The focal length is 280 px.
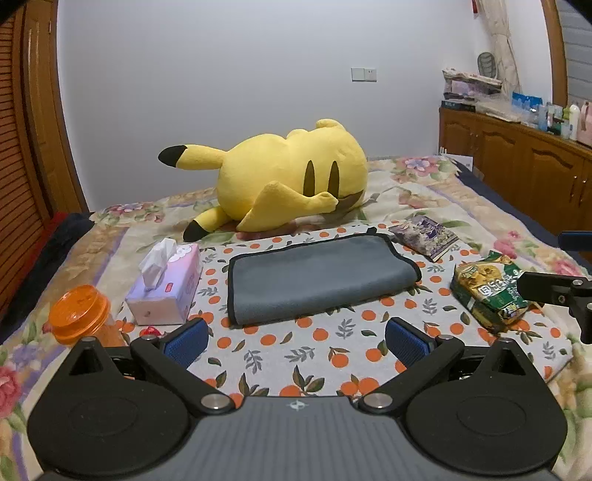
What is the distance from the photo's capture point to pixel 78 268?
52.0 centimetres

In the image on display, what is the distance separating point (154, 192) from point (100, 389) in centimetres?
186.5

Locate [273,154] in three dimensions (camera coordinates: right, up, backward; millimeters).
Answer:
(-60, 240, -622)

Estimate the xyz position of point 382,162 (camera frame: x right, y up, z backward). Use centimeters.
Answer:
(32.9, 37.3, -101.5)

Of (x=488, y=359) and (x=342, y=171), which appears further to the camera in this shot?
(x=342, y=171)

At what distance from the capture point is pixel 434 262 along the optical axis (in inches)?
18.70

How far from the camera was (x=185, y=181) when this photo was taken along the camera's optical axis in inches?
64.08

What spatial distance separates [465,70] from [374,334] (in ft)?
7.250

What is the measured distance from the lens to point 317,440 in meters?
0.047

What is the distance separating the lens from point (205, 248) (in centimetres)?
58.6

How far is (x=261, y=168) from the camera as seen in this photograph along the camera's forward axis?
60.6 cm

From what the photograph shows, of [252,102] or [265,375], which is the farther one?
[252,102]

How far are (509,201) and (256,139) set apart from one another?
1417mm

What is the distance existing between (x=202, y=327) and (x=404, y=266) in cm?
36.4

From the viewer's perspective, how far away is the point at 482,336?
31.1 cm

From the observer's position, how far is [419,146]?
1.756 m

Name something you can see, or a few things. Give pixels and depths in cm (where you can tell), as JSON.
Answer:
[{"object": "towel", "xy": [318, 279], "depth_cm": 43.5}, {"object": "tissue box", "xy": [165, 287], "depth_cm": 37.6}, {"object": "mat", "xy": [296, 355], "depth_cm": 33.2}, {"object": "bed", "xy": [463, 207], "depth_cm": 70.4}, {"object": "plush toy", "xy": [289, 178]}, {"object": "jar", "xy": [80, 315], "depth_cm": 21.2}]

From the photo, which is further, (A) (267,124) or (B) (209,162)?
(A) (267,124)
